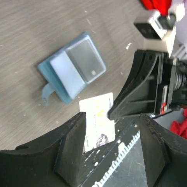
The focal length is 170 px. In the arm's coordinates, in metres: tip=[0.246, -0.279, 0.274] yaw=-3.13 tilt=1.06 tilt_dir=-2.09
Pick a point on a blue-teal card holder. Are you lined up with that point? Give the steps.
Blue-teal card holder: pixel (72, 68)
Going straight down, the gripper lands at: (28, 101)
Gap right in the picture: about 0.085 m
Gap up in the picture: about 0.071 m
Picture right, in the arm's axes = (cos(yaw), sin(yaw)) = (cos(-3.13), sin(-3.13)) = (-1.000, -0.012)
Picture up, in the arm's axes = (-sin(yaw), cos(yaw)) = (0.012, -1.000)
Move = gap right * picture right + gap up * picture up = 0.085 * (-1.000, -0.012) + 0.071 * (0.012, -1.000) = (-0.084, -0.072) m
Target = tip + move = (0.246, -0.279) + (-0.084, -0.072) = (0.162, -0.351) m
Length of the move = sqrt((-0.084)^2 + (-0.072)^2) = 0.111 m
Lined up (within 0.02 m)? 0.111 >= 0.02, so no
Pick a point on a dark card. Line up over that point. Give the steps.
Dark card: pixel (86, 60)
Going straight down, the gripper lands at: (28, 101)
Gap right in the picture: about 0.118 m
Gap up in the picture: about 0.091 m
Picture right, in the arm's axes = (cos(yaw), sin(yaw)) = (cos(-3.13), sin(-3.13)) = (-1.000, -0.012)
Picture up, in the arm's axes = (-sin(yaw), cos(yaw)) = (0.012, -1.000)
Move = gap right * picture right + gap up * picture up = 0.118 * (-1.000, -0.012) + 0.091 * (0.012, -1.000) = (-0.117, -0.092) m
Target = tip + move = (0.246, -0.279) + (-0.117, -0.092) = (0.129, -0.371) m
Length of the move = sqrt((-0.117)^2 + (-0.092)^2) = 0.149 m
Lined up to begin with (within 0.02 m)? 0.149 >= 0.02, so no
